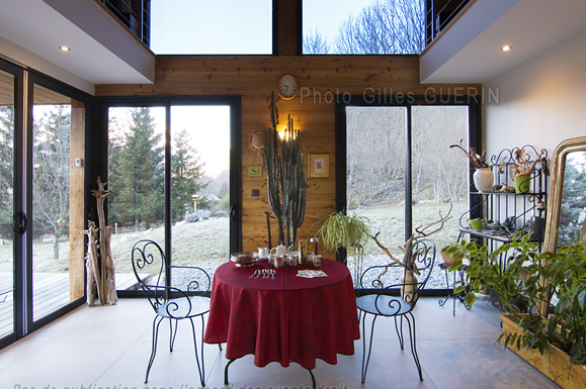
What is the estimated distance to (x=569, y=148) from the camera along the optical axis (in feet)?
8.01

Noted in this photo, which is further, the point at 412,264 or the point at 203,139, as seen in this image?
the point at 203,139

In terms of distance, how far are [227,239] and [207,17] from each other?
2.70m

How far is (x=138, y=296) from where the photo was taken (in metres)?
3.89

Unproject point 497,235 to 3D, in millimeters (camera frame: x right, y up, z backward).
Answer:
(1970, -398, -3072)

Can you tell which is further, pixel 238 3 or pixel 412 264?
pixel 238 3

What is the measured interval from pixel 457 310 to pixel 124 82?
451 cm

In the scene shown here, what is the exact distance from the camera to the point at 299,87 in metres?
3.77

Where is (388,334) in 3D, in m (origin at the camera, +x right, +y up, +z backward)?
(0.86, -1.26, -2.90)

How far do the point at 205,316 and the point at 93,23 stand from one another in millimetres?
2835

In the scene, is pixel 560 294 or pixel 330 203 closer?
pixel 560 294

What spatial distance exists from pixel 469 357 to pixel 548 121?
7.08ft

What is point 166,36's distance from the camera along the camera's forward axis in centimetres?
386

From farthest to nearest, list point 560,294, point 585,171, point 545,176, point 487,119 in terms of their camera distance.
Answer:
point 487,119 → point 545,176 → point 585,171 → point 560,294

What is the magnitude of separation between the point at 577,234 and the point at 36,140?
185 inches

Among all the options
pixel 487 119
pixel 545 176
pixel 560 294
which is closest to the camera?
pixel 560 294

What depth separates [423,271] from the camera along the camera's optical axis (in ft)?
12.4

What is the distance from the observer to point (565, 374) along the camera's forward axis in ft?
6.75

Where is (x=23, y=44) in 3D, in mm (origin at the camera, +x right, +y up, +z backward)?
(-2282, 1272, -2761)

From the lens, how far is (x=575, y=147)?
2.39m

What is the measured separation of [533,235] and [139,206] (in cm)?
411

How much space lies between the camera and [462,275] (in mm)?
3466

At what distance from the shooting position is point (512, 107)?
3.30 metres
